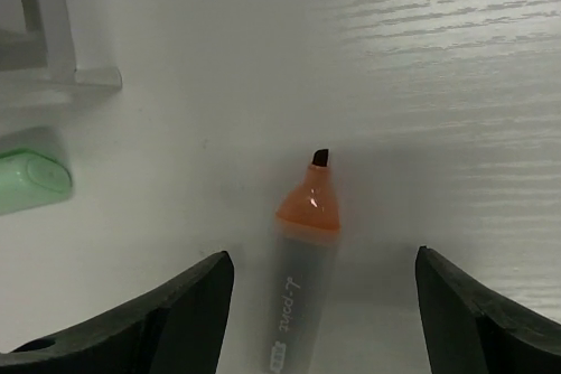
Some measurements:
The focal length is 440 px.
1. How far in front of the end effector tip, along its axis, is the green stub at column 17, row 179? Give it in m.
About 0.024 m.
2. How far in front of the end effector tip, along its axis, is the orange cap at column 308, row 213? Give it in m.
About 0.014 m.
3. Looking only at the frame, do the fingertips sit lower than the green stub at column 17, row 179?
Yes.
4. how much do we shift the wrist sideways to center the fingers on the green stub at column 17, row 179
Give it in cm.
Left: 10.7 cm.
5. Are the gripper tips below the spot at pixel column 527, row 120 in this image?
Yes.
